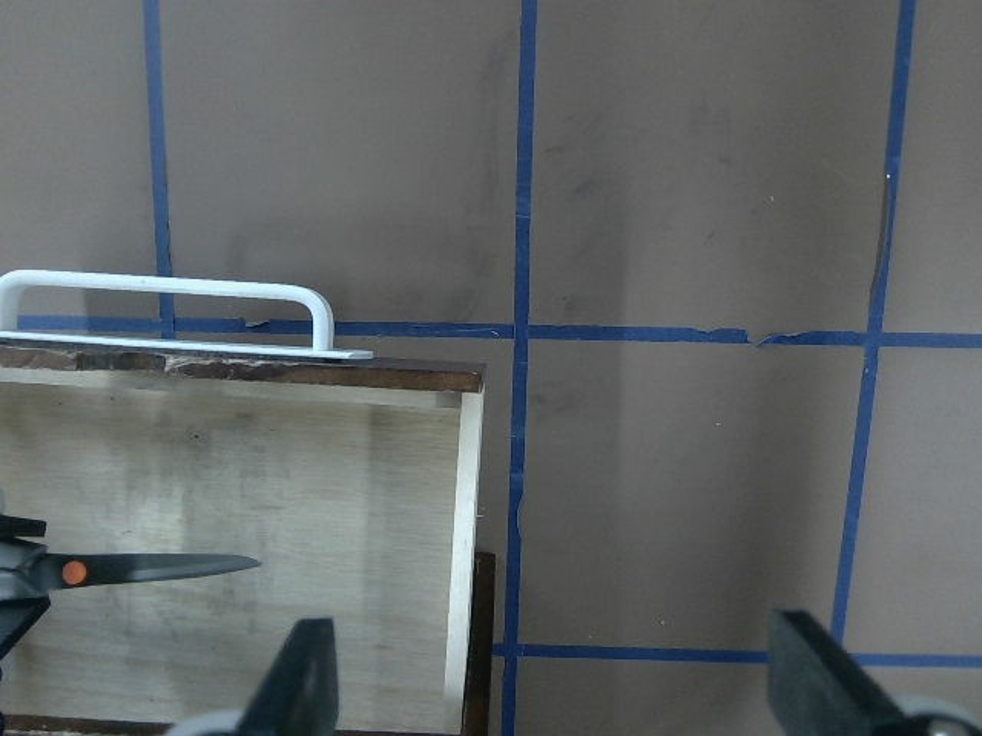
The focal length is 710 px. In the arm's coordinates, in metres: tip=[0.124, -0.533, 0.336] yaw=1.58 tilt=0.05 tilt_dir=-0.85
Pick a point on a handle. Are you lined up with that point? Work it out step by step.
Handle: pixel (16, 282)
Going straight down, the gripper lands at: (530, 390)
Error right in the image ≈ -0.251 m
Error up in the image ≈ 0.080 m
Image right, in the arm's axes = (cos(yaw), sin(yaw)) = (cos(1.58), sin(1.58)) = (-0.009, 1.000)
Image up, in the arm's axes = (-sin(yaw), cos(yaw)) = (-1.000, -0.009)
Move = error right × image right + error up × image up = -0.251 × (-0.009, 1.000) + 0.080 × (-1.000, -0.009) = (-0.078, -0.252) m
Goal = tip + move = (0.124, -0.533) + (-0.078, -0.252) = (0.046, -0.785) m
Distance to move = √((-0.078)² + (-0.252)²) = 0.264 m
Lined up (within 0.02 m)? 0.264 ≥ 0.02, so no
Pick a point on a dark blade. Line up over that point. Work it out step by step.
Dark blade: pixel (56, 571)
Going straight down, the gripper lands at: (530, 390)
Error right in the image ≈ -0.207 m
Error up in the image ≈ -0.044 m
Image right, in the arm's axes = (cos(yaw), sin(yaw)) = (cos(1.58), sin(1.58)) = (-0.009, 1.000)
Image up, in the arm's axes = (-sin(yaw), cos(yaw)) = (-1.000, -0.009)
Move = error right × image right + error up × image up = -0.207 × (-0.009, 1.000) + (-0.044) × (-1.000, -0.009) = (0.046, -0.207) m
Goal = tip + move = (0.124, -0.533) + (0.046, -0.207) = (0.170, -0.740) m
Distance to move = √(0.046² + (-0.207)²) = 0.212 m
Lined up before moving (within 0.02 m)? 0.212 ≥ 0.02, so no
